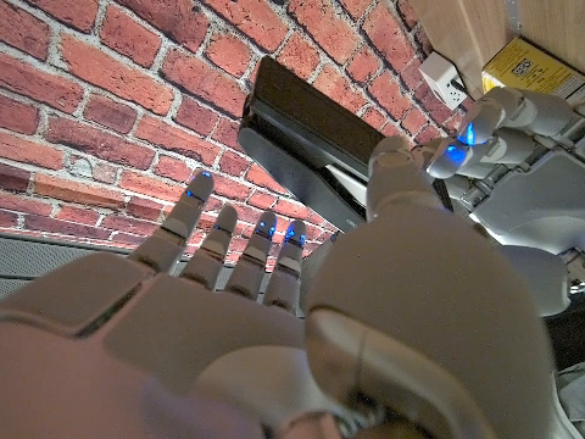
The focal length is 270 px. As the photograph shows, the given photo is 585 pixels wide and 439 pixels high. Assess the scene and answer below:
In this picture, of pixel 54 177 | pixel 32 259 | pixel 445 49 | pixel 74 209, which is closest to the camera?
pixel 54 177

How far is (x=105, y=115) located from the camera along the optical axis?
1.610ft

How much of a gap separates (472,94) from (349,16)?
39.5 centimetres

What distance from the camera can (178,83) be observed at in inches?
20.02

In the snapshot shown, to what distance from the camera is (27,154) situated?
47.7 centimetres

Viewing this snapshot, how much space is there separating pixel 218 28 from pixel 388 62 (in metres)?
0.413

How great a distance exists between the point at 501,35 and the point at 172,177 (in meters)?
0.650

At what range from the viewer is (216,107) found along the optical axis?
575 millimetres

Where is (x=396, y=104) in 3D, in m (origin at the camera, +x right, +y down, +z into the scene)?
(0.280, -0.291, 0.796)

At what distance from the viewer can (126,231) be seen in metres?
0.696

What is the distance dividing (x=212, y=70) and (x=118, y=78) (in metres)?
0.170

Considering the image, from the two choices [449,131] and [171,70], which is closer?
[171,70]

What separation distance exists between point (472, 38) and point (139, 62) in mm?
576

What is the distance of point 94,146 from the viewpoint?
20.49 inches

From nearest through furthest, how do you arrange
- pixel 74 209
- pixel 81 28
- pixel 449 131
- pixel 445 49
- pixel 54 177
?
pixel 81 28 < pixel 54 177 < pixel 74 209 < pixel 445 49 < pixel 449 131

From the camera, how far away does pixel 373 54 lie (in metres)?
0.653

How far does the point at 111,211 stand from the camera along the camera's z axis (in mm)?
637

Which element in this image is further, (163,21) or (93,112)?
(93,112)

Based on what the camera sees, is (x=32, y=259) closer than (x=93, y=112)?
No

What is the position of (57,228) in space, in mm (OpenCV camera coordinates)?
(-589, 21, 614)

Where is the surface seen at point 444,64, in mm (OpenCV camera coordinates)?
(346, -332, 689)

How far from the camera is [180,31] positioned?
455 millimetres

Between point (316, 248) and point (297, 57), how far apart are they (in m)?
0.767
